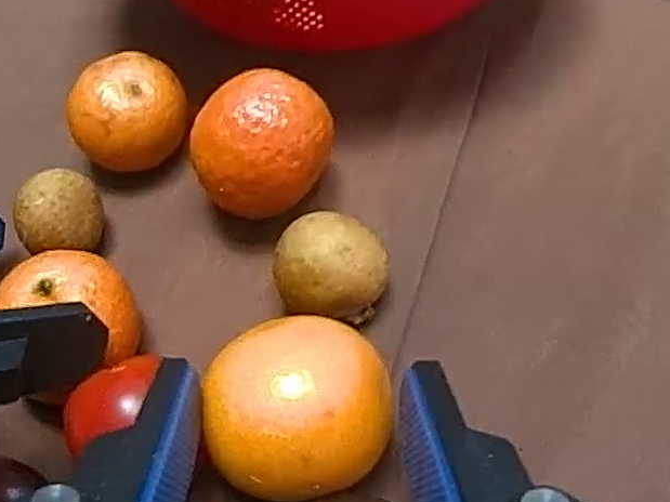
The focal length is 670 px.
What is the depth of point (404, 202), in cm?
18.5
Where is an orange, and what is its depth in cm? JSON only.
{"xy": [300, 396], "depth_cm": 12.0}
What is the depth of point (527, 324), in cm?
15.6
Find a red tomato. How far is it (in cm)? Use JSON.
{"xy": [108, 400], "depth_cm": 12.8}
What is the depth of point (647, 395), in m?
0.139
